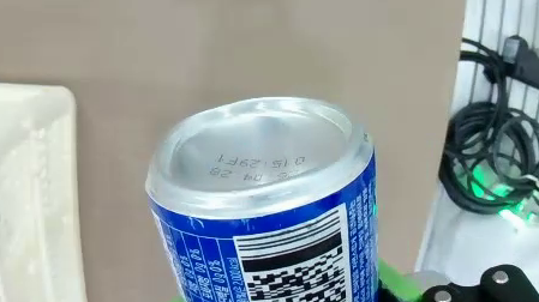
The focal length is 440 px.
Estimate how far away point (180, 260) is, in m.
0.094
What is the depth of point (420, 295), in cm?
10.7
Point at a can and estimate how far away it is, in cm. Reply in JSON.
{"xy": [262, 183], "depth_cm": 8.8}
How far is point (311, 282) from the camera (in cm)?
9.0
